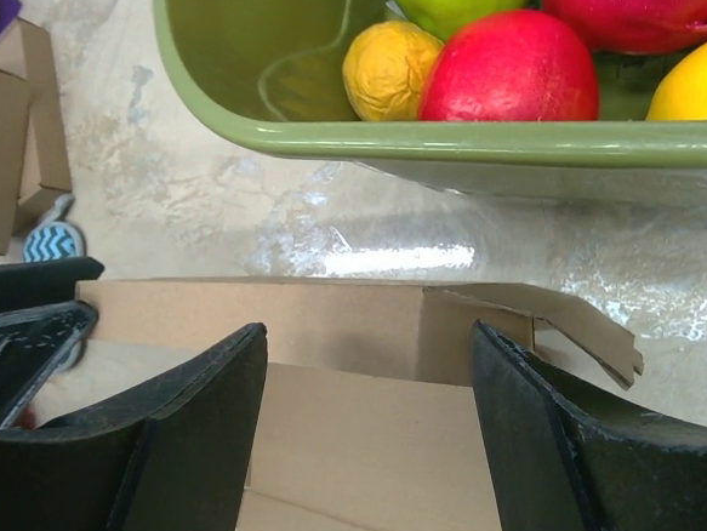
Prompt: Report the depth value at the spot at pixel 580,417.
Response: Somewhere near 7.3 cm.

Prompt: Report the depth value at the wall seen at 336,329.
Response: Somewhere near 16.3 cm.

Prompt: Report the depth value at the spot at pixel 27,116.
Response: Somewhere near 49.8 cm.

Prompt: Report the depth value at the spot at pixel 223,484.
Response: Somewhere near 10.6 cm.

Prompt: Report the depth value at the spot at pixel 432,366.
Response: Somewhere near 14.7 cm.

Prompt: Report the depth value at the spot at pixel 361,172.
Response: Somewhere near 32.6 cm.

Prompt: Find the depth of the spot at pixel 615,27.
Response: Its depth is about 18.3 cm.

